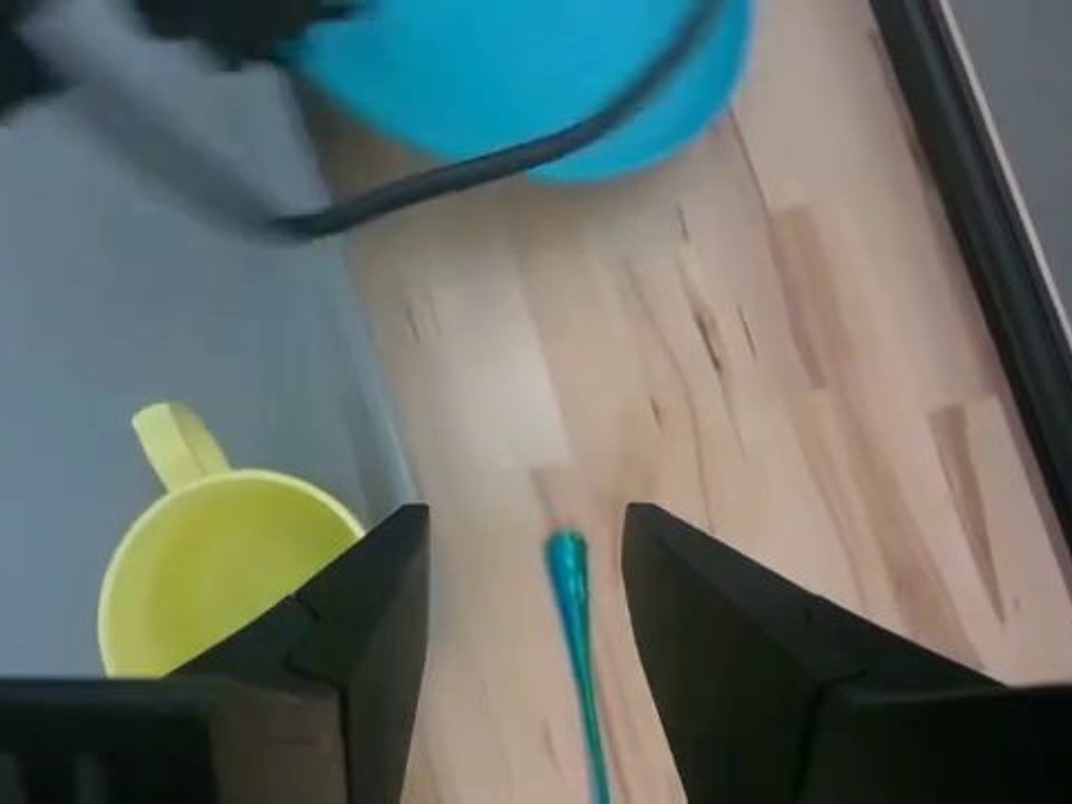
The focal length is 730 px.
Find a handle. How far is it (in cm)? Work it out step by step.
Position in the image: (184, 456)
Opposite edges: (159, 403), (198, 481)
Size in the image = sqrt((198 - 159)**2 + (481 - 403)**2) = 87 px
Physical size ~ 2.9 cm
Distance = focal length * physical size / size in the image = 730 * 2.9 / 87 = 24.3 cm
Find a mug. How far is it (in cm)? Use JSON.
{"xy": [244, 528], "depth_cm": 26.5}
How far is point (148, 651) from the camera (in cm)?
23.1
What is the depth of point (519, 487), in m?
0.330
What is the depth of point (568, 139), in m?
0.339
